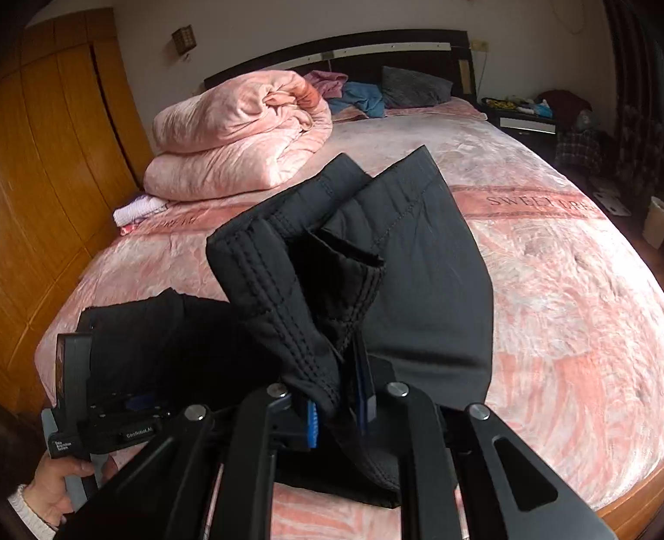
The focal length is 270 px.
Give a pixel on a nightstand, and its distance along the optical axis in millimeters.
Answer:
[521, 116], 1129 millimeters

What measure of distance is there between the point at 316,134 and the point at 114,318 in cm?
89.3

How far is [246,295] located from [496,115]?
70.51 inches

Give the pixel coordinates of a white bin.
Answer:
(657, 219)

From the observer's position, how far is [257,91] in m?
0.61

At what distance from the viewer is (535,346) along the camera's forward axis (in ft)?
0.79

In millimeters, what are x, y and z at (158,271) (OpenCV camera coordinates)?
(-417, 1, 544)

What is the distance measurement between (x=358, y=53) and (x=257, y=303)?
1923 mm

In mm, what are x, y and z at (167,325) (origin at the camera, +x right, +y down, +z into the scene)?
(-258, 85, 353)

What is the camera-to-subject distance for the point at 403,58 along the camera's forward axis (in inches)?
50.66

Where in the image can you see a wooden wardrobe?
(35, 172)

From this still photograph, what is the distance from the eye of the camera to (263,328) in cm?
8.3

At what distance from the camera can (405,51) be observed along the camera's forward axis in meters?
1.25

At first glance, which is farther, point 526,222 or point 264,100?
point 264,100

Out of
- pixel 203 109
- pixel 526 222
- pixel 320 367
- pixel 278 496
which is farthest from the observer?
pixel 203 109

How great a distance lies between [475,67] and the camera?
1.22 meters

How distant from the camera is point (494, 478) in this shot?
0.04 m

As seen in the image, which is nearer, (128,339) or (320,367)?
(320,367)

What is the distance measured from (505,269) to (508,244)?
0.07 meters

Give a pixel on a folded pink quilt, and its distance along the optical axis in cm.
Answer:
(239, 137), 70.5 cm

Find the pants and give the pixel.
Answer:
(317, 276)

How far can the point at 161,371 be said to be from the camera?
294mm
